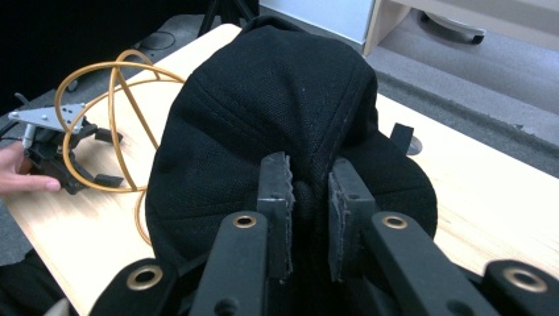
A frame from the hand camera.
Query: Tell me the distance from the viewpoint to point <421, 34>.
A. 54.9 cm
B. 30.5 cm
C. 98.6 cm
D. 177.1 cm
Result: D.
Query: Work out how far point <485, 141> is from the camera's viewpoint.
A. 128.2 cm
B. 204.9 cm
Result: A.
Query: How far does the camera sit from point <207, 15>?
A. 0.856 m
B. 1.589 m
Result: B.
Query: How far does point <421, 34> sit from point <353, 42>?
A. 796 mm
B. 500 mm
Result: B.
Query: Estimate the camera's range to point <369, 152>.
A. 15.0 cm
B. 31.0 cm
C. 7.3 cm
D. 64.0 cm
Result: A.
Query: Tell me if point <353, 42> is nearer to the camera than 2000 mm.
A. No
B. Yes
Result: B.
